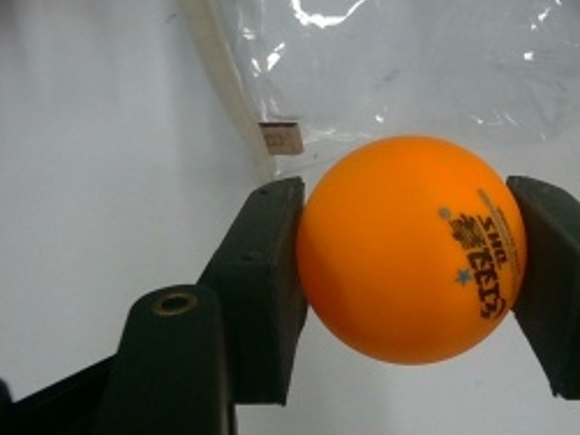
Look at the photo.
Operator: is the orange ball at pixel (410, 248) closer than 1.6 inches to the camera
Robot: No.
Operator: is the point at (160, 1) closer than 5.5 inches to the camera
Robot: No.
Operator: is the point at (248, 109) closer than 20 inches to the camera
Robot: Yes.
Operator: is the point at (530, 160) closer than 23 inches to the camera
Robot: Yes.
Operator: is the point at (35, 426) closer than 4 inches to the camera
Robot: Yes.
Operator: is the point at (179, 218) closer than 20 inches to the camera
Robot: Yes.
